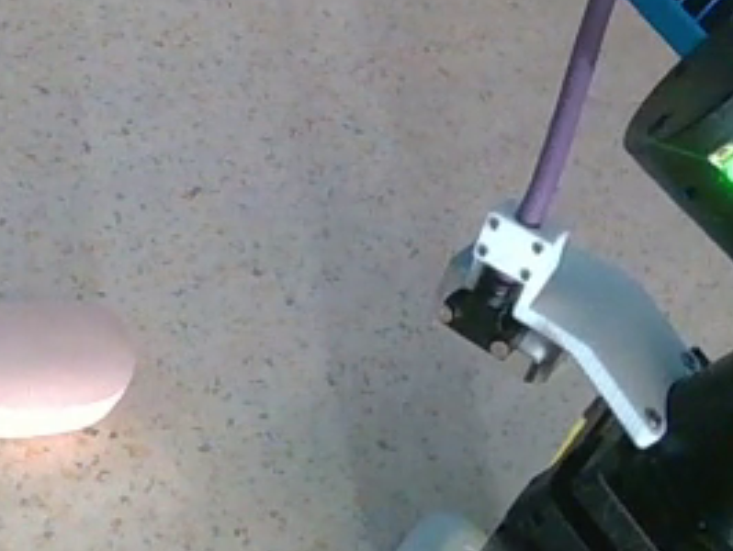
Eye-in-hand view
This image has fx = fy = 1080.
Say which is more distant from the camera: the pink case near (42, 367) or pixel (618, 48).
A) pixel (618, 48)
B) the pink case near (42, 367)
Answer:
A)
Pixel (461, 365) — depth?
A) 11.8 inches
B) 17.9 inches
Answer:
B)
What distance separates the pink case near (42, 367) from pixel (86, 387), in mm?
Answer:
15 millimetres
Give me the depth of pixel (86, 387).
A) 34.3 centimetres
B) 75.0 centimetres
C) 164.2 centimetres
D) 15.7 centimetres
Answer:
A)
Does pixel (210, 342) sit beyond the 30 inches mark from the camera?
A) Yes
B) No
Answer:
B)
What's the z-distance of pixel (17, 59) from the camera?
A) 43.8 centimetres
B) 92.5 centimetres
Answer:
A)
